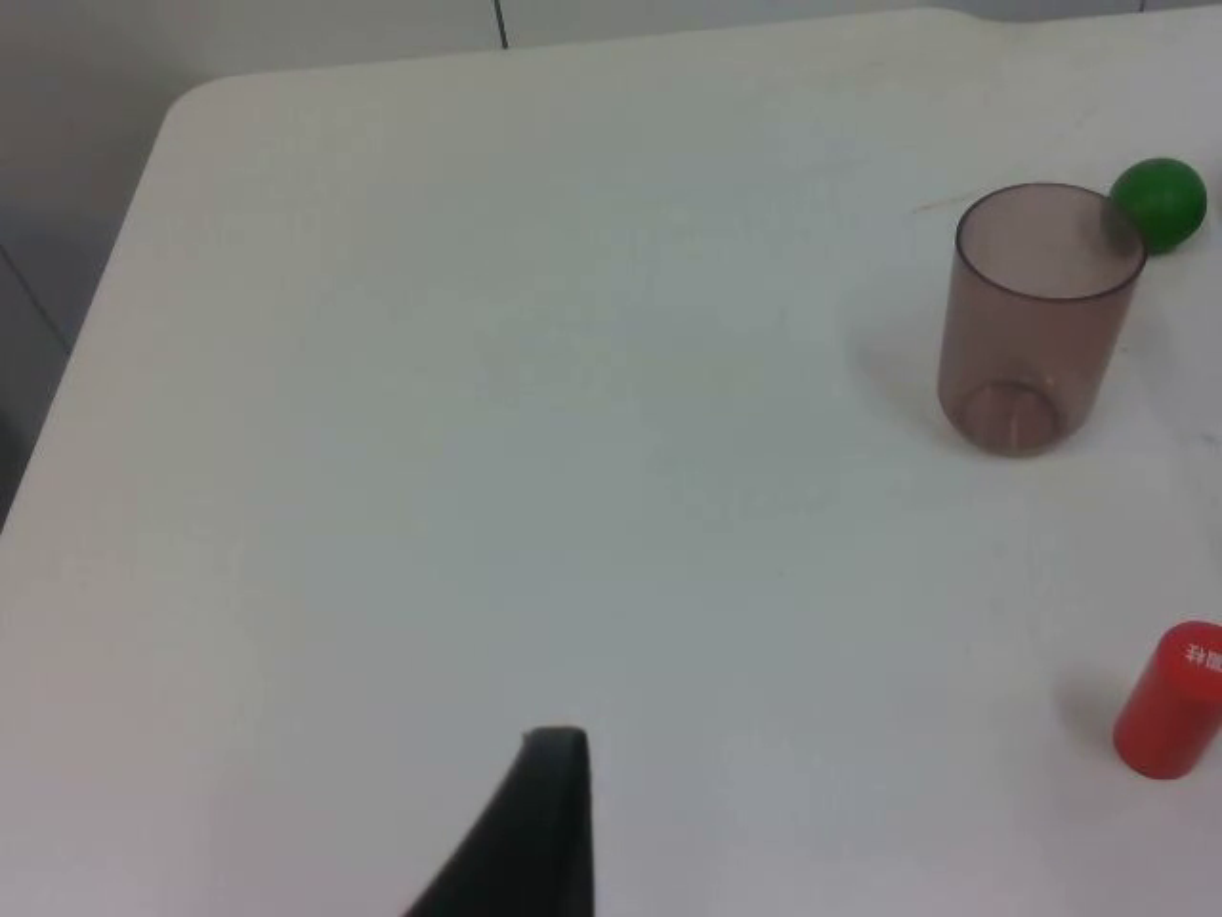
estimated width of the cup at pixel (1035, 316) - 65 mm
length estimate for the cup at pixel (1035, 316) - 111 mm
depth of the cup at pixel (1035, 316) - 435 mm
